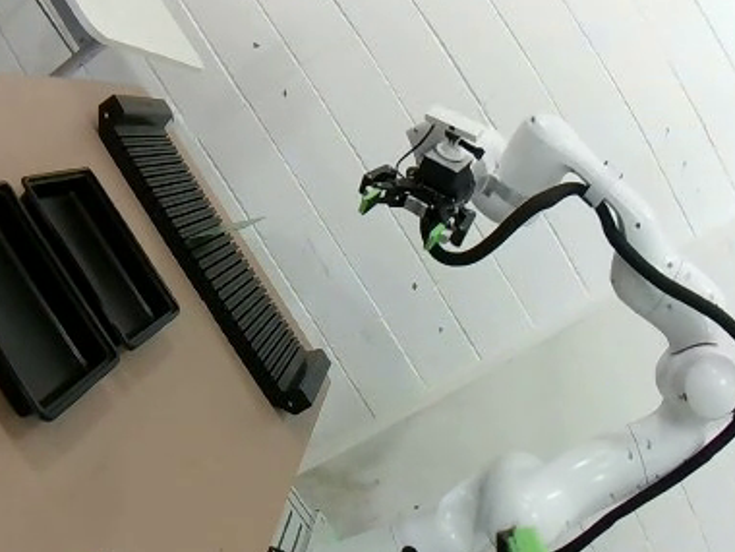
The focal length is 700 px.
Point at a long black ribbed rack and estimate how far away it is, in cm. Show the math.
Location: (289, 370)
Edges: (117, 97), (311, 403)
Size in the image = √((311 - 117)² + (403 - 97)²) = 362 px
Real size ≈ 46.9 cm
Distance from the camera = focal length × real size / size in the image = 700 × 46.9 / 362 = 90.7 cm
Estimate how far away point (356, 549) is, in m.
1.040
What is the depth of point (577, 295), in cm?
192.2
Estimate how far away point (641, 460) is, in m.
0.878
